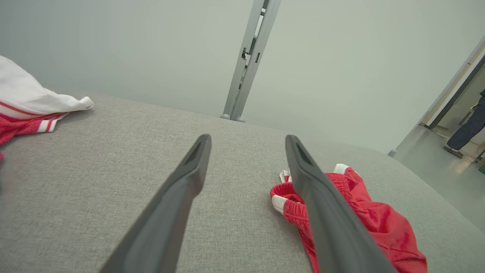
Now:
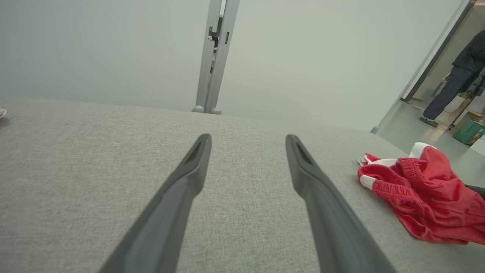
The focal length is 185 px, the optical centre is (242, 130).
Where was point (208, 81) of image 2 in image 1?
[237, 94]
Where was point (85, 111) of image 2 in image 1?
[146, 110]
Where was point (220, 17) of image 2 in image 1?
[254, 38]
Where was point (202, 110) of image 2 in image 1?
[228, 117]
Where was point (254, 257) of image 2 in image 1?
[275, 230]
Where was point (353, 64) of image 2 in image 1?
[373, 88]
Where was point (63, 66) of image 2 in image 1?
[119, 71]
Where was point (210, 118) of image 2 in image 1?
[240, 125]
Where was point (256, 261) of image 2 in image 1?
[277, 233]
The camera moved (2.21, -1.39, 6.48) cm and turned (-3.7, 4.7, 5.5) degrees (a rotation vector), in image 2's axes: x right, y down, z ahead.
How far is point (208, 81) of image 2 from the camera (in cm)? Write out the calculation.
In image 1: (237, 94)
Lens distortion: small
Without the rotation = (237, 94) rotated by (3.7, -4.7, -5.5) degrees = (217, 83)
Shift in x = 217 - 208 = 9 px, too small to triangulate
Estimated depth: about 63.3 cm
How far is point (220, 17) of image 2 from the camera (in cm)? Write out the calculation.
In image 1: (254, 38)
Lens distortion: small
Without the rotation = (254, 38) rotated by (3.7, -4.7, -5.5) degrees = (229, 23)
Shift in x = 229 - 220 = 9 px, too small to triangulate
Estimated depth: about 53.8 cm
